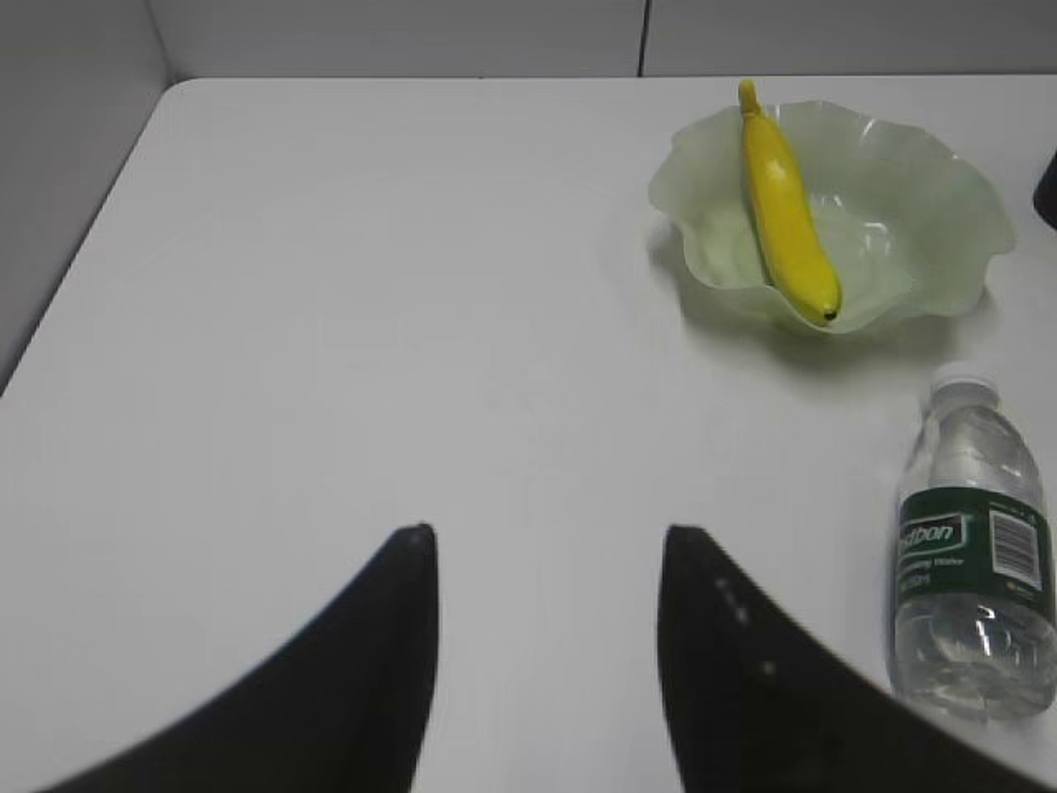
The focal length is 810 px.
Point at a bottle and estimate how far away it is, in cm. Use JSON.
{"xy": [975, 648], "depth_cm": 31.2}
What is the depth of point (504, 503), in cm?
40.4
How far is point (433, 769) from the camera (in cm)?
32.2
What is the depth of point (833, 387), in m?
0.46
